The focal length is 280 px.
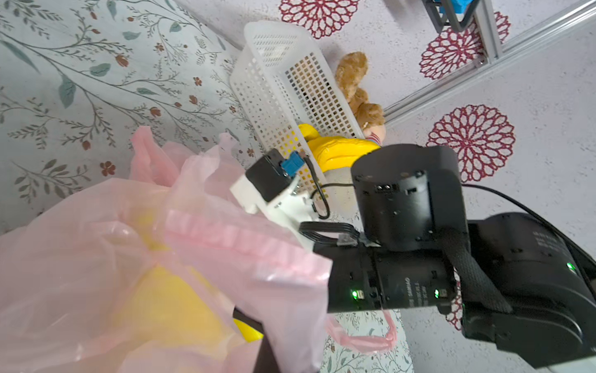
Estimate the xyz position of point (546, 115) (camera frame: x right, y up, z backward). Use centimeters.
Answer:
(60.1, 16.1, -68.0)

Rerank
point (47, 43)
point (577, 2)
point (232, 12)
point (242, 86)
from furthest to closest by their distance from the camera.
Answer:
point (577, 2) > point (232, 12) > point (242, 86) > point (47, 43)

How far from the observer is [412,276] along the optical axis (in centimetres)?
18.9

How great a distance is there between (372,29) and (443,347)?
75.9 cm

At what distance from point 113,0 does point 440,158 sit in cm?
45.8

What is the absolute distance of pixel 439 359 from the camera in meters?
0.732

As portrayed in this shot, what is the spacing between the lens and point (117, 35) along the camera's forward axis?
1.174 feet

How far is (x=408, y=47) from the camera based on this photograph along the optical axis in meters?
0.702

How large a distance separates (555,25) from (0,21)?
1034mm

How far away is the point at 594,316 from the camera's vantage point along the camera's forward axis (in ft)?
0.549

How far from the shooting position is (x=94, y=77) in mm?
319

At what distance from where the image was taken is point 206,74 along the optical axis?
1.516ft

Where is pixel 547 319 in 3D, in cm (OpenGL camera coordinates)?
(14.7, -7.3, -17.0)

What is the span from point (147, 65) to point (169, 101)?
5.4 centimetres

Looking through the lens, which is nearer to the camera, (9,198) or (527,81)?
(9,198)

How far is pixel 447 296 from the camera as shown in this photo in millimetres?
189

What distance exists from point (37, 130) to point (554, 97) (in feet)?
3.213

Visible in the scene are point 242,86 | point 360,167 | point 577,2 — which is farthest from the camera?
point 577,2

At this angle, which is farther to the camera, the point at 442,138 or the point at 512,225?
the point at 442,138

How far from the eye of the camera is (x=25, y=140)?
0.255m

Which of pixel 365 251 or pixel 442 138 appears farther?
pixel 442 138

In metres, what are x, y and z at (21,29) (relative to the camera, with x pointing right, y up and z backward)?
(-0.293, 0.156, -0.278)

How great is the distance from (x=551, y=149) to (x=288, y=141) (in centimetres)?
64.6
